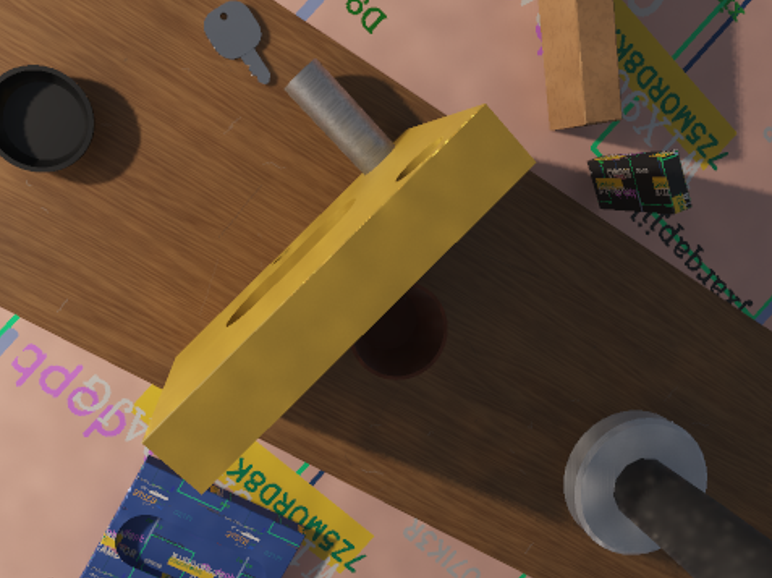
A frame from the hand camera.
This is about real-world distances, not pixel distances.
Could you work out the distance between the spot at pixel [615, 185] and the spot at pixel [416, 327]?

140 millimeters

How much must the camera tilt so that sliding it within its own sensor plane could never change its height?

12 deg

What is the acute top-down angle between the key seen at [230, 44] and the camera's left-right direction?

57 deg

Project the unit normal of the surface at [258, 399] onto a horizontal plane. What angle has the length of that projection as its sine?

0 deg

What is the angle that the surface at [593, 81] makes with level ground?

0 deg

